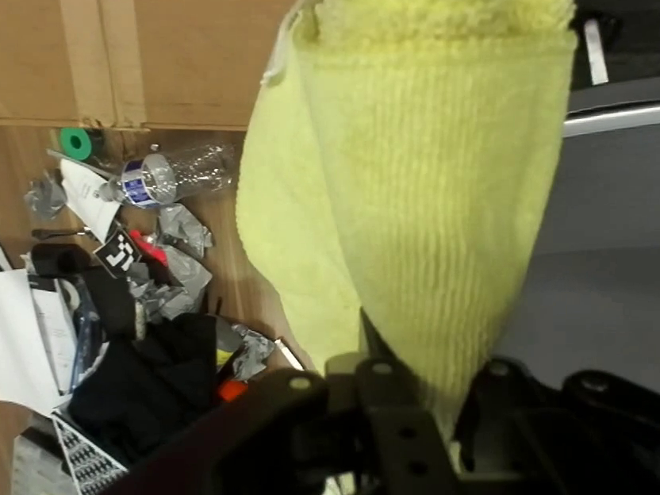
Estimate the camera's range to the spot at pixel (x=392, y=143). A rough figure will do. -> Around 12 centimeters.
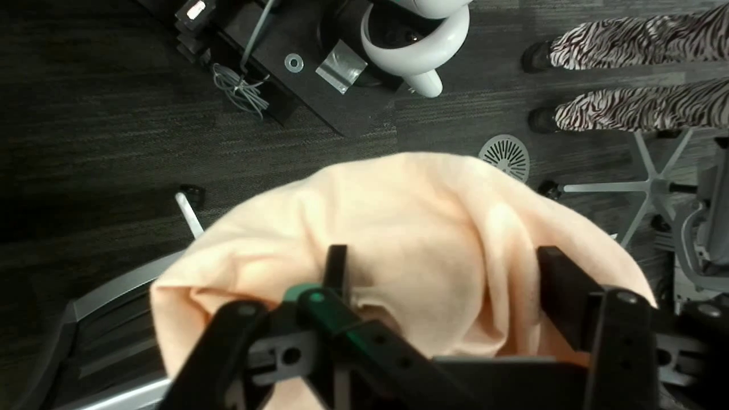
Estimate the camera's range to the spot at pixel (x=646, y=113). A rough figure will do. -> Around 112 centimeters.
